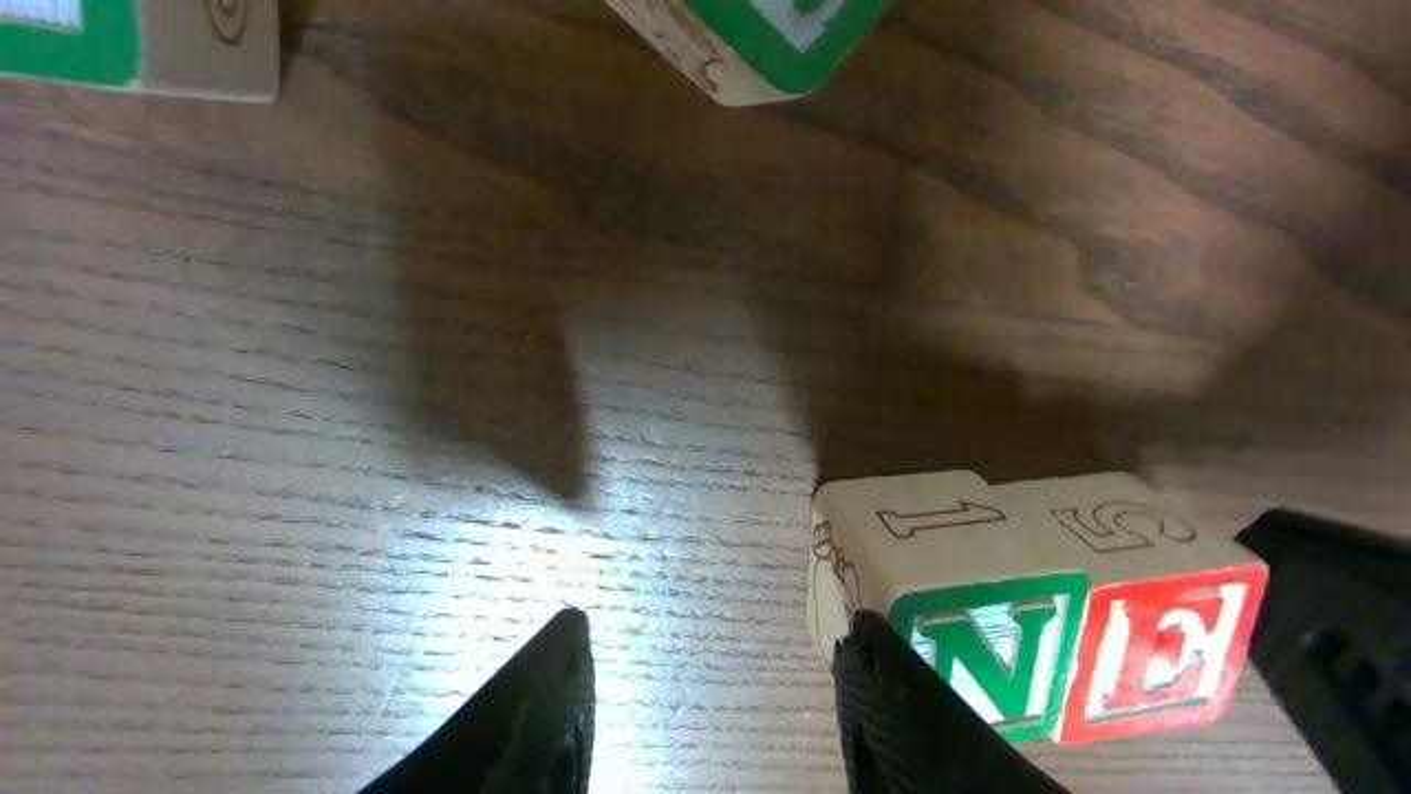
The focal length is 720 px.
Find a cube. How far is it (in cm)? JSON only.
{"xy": [1178, 581], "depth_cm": 9.9}
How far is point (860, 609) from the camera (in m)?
0.09
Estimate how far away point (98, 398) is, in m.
0.09
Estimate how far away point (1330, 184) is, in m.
0.12
